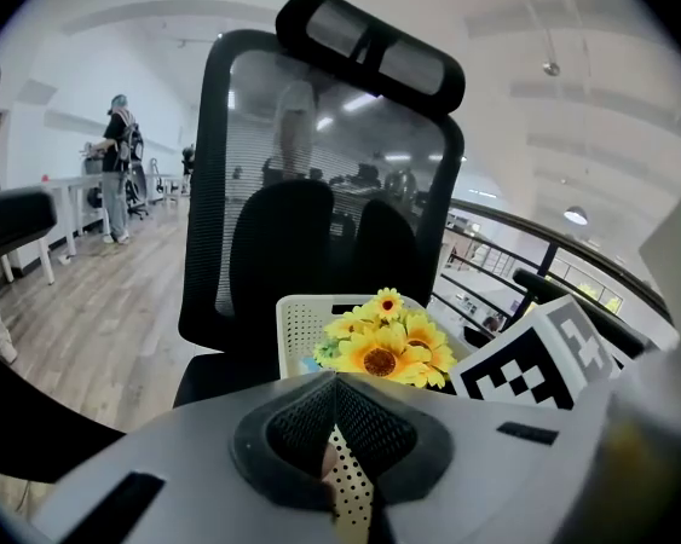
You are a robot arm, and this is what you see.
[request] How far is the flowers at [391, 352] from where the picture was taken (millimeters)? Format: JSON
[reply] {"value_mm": 192}
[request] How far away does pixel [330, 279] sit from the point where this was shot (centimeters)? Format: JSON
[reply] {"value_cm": 30.0}
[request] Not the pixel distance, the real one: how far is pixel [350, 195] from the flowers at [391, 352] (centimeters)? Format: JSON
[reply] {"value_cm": 23.1}
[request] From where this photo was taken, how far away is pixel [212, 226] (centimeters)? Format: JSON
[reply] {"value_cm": 20.1}
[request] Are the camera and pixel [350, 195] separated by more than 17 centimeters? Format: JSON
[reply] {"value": true}
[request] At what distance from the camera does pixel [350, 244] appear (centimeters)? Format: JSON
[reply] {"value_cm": 29.6}
